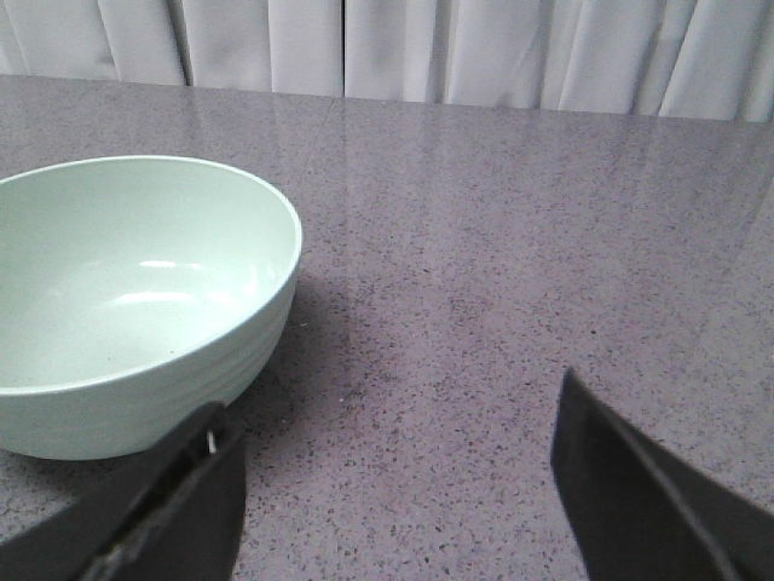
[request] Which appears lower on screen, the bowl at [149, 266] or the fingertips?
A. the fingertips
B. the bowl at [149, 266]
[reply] A.
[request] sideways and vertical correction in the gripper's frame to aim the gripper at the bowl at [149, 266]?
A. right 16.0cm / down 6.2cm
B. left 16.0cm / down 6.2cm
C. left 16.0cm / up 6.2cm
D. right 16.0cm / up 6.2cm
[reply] B.
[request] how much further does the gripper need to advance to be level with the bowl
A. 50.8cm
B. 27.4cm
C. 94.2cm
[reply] B.
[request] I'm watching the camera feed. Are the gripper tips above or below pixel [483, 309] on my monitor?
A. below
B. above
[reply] A.
